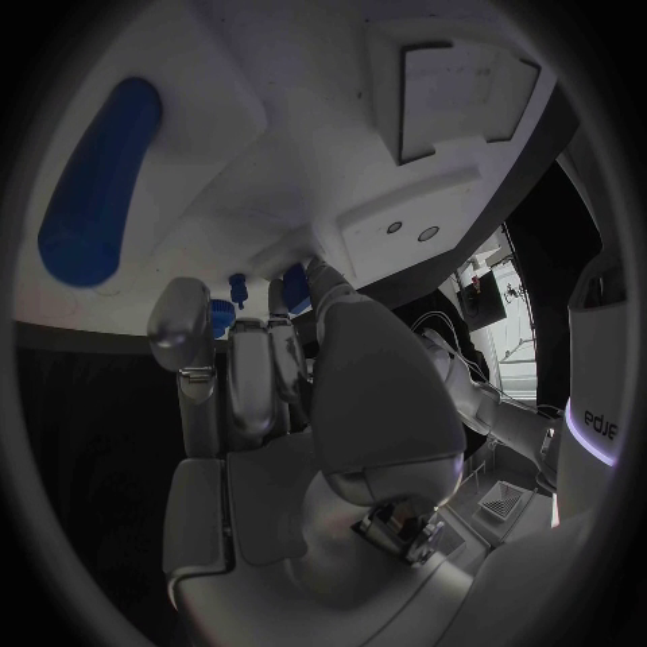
**So how far away from us is pixel [472, 221] in this picture?**
Pixel [472, 221] sits about 154 millimeters away.

**Determine whether pixel [202, 224] is located at a distance greater than 40 millimeters from the camera.**
Yes.

**Could you estimate how far pixel [386, 281] is from the camera?**
It's about 282 millimeters away.

**Give me the depth of pixel [282, 123].**
51 millimeters or so.

